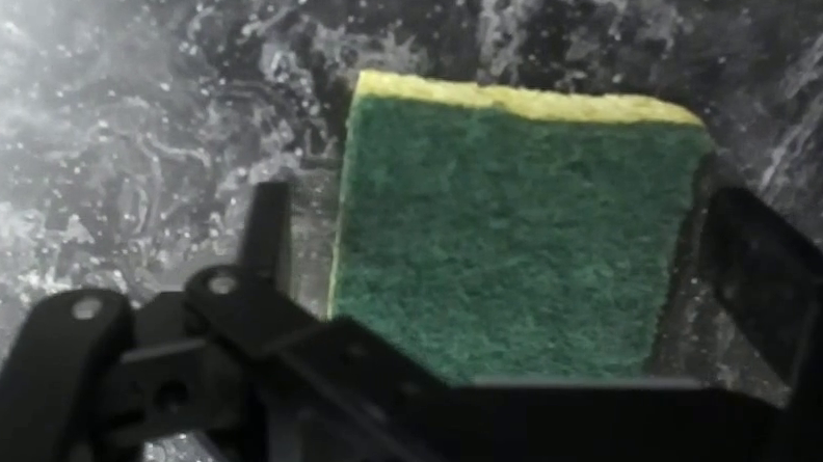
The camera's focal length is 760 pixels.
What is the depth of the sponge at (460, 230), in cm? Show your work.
Real span: about 7.6 cm
Edge pixels: (340, 219), (676, 251)
Span in the image = sqrt((676 - 340)^2 + (251 - 219)^2) = 338 px
Distance = focal length * real span / span in the image = 760 * 7.6 / 338 = 17.1 cm
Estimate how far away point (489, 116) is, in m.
0.15
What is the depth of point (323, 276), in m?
0.18
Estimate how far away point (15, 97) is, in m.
0.17
